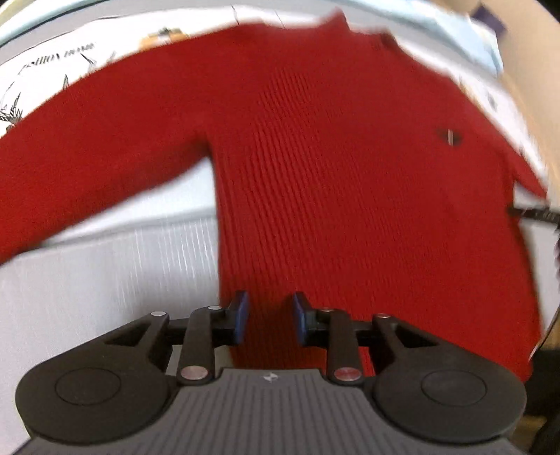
Input: Which is more close to camera, the small sweater located at 315,157 or the white counter located at 105,280?
Output: The white counter
Input: Which is more close to camera, the point at 54,252 or the point at 118,355?
Output: The point at 118,355
Input: Which is more close to camera, the point at 250,356 or the point at 287,130?
Output: The point at 250,356
Input: Which is more close to camera, the point at 53,262 or the point at 432,236?
Output: The point at 53,262
Input: Need depth of the point at 423,92 from the camera.
Output: 0.258 m
Input: Any idea how far the point at 250,356 is from the point at 54,252?
Output: 0.137 m
